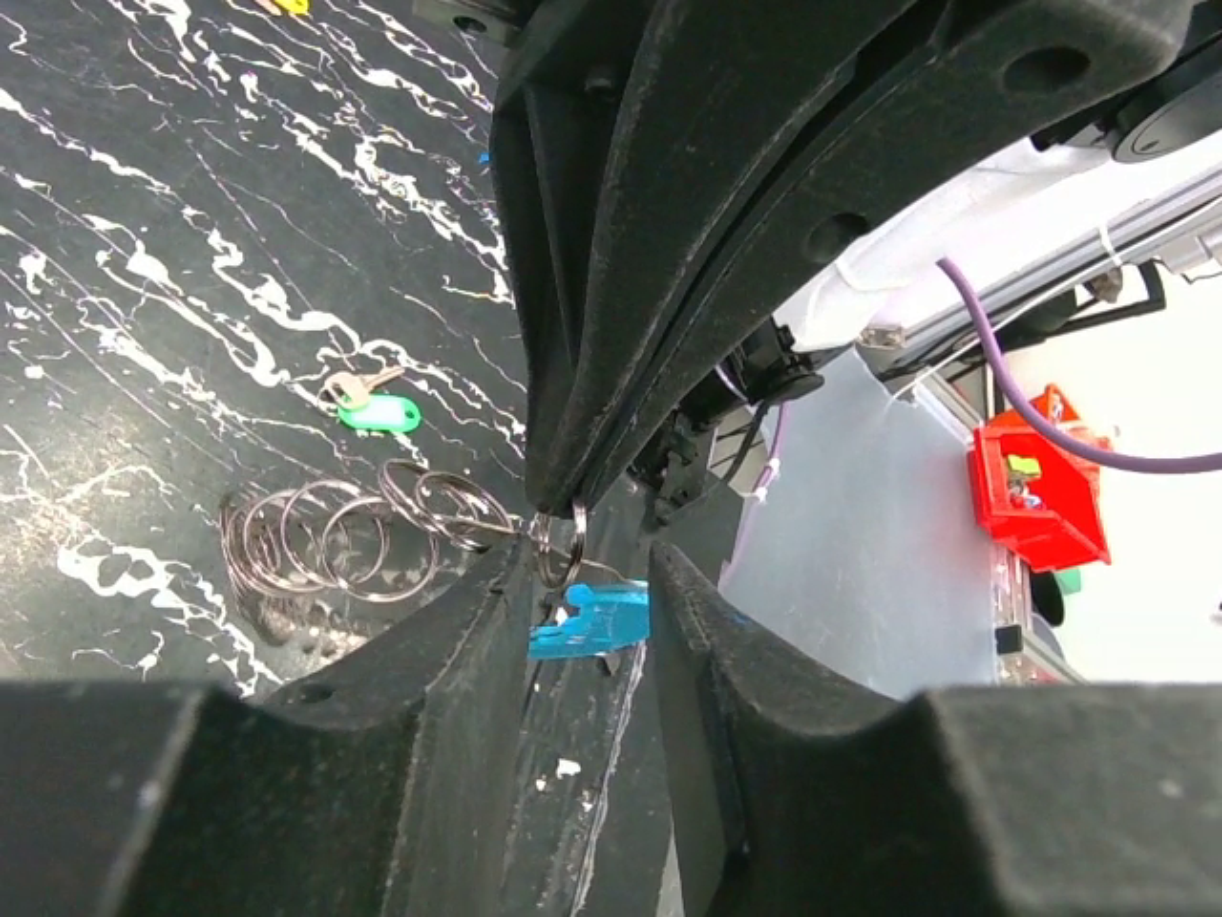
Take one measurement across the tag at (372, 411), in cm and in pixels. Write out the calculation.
Real size ≈ 4.8 cm
Endpoints: (338, 408), (420, 417)
Apparent size = √((420 - 338)² + (417 - 408)²) = 82 px
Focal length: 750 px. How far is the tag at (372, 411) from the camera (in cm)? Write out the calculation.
Depth = focal length × real size / apparent size = 750 × 4.8 / 82 = 43.9 cm
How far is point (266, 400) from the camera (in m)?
0.396
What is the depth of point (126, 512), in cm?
33.6
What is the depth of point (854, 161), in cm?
9.2
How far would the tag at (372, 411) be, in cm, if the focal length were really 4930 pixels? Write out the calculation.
Depth = focal length × real size / apparent size = 4930 × 4.8 / 82 = 288.6 cm
